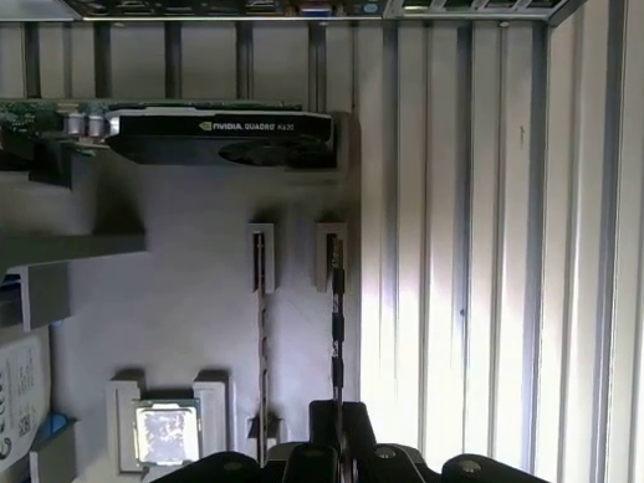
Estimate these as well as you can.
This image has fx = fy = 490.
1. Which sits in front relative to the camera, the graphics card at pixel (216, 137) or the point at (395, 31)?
graphics card at pixel (216, 137)
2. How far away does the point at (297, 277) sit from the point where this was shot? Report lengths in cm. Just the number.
26
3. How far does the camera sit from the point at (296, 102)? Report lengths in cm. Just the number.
26
